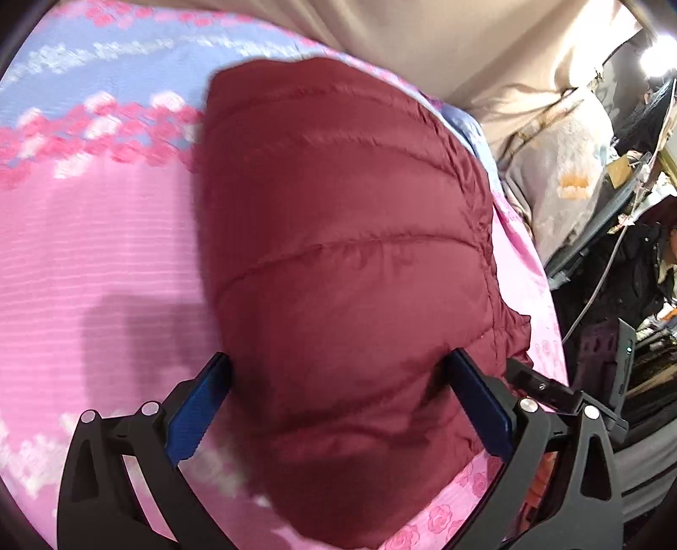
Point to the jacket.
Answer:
(351, 263)

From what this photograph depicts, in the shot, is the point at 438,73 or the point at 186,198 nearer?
the point at 186,198

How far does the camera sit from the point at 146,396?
0.107 m

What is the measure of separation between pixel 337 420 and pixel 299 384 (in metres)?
0.021

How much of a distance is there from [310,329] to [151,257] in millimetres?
123

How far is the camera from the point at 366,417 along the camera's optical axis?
91mm

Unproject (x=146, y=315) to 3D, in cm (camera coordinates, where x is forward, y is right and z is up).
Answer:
(12.5, -11.6, -2.4)

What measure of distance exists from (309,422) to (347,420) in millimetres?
15

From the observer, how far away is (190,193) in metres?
0.167

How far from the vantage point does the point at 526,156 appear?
52.7 cm

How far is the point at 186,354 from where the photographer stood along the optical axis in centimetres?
13.1

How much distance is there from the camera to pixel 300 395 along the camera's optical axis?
0.299 ft

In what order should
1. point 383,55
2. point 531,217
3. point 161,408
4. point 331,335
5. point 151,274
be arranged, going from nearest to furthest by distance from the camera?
1. point 161,408
2. point 331,335
3. point 151,274
4. point 383,55
5. point 531,217

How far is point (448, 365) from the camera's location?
0.351 ft

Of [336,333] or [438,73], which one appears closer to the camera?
[336,333]

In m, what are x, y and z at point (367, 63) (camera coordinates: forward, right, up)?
(0.407, 0.060, 0.439)

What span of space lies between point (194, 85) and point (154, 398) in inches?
12.22

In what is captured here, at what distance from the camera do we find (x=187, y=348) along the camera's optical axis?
133 millimetres
